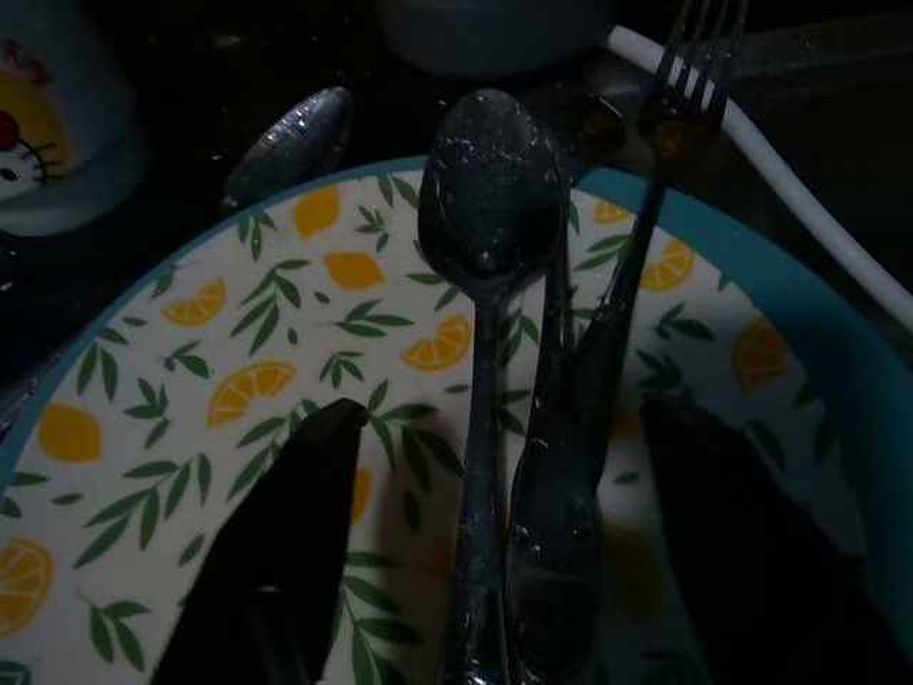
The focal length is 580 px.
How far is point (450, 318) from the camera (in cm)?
15.6
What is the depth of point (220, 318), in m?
0.165
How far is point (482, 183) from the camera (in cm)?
16.4
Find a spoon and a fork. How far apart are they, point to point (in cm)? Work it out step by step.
Spoon: pixel (300, 149), depth ~ 21.6 cm
Fork: pixel (682, 110), depth ~ 17.6 cm
Gap across the image ~ 12.8 cm
Depth gap = 21.6 - 17.6 = 4.0 cm
Straight-line distance = sqrt(gap across the image**2 + depth gap**2) = sqrt(12.8**2 + 4.0**2) = 13.4 cm
